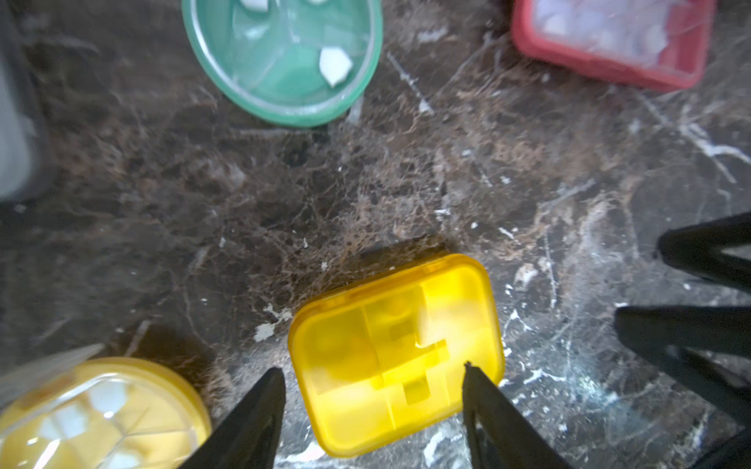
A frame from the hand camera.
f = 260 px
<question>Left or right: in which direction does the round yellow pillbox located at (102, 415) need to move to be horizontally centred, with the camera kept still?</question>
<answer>Right.</answer>
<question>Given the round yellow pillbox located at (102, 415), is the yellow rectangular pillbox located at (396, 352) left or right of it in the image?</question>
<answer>Right.</answer>
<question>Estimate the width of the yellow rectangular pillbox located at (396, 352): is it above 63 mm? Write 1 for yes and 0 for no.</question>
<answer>1</answer>
